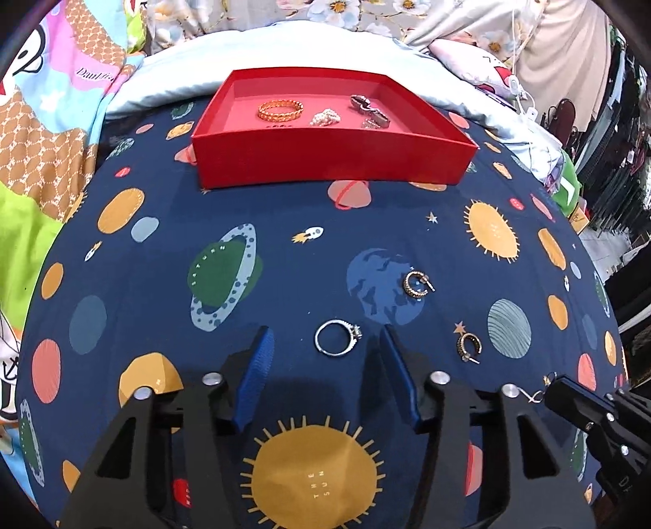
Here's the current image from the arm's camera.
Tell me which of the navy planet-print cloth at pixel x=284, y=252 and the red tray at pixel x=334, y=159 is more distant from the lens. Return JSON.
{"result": "red tray"}

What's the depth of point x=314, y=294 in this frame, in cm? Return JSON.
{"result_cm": 14.3}

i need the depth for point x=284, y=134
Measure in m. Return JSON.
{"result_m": 0.154}

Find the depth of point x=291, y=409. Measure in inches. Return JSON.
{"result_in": 4.2}

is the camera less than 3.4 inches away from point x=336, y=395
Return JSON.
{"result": false}

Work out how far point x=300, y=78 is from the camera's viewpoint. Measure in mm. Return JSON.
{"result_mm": 300}

